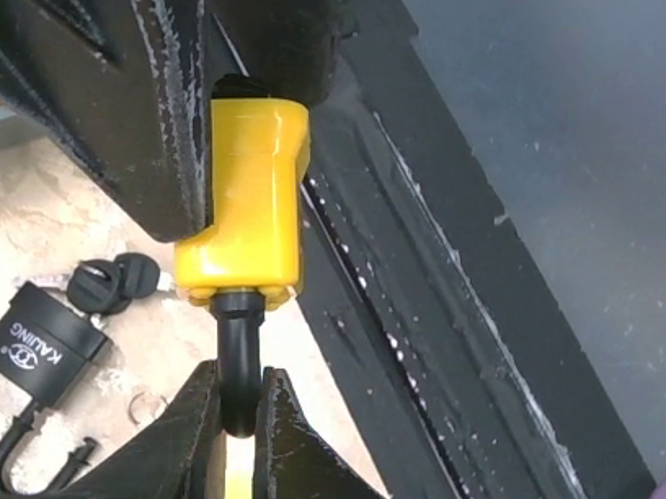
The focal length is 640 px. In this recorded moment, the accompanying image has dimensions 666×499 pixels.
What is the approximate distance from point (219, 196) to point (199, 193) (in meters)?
0.011

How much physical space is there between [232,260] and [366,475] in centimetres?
28.1

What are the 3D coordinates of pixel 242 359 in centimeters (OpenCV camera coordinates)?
(-1.7, 2.1, 12.0)

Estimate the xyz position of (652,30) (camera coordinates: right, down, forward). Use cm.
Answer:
(24.1, -16.6, 50.9)

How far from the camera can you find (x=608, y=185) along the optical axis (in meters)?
0.452

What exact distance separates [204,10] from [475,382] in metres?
0.340

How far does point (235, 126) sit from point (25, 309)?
0.259 m

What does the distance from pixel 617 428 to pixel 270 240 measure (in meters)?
0.354

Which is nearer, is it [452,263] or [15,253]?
[15,253]

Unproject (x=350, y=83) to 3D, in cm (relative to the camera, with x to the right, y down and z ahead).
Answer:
(1.1, -11.1, 43.6)

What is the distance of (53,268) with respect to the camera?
0.357m

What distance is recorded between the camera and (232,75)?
12.1 centimetres

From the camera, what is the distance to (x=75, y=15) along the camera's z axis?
0.078 metres

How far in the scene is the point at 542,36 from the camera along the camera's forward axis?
19.04 inches

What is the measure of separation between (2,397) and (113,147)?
290mm

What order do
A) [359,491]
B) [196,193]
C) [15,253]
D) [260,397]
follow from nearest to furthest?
[359,491] → [196,193] → [260,397] → [15,253]

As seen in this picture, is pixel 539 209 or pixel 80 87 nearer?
pixel 80 87

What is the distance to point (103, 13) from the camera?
0.076 meters

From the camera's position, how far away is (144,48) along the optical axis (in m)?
0.077

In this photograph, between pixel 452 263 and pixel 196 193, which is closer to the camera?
pixel 196 193

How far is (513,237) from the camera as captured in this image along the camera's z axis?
1.386 feet

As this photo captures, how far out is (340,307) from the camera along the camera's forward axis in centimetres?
39.1

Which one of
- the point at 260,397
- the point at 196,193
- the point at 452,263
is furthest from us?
the point at 452,263
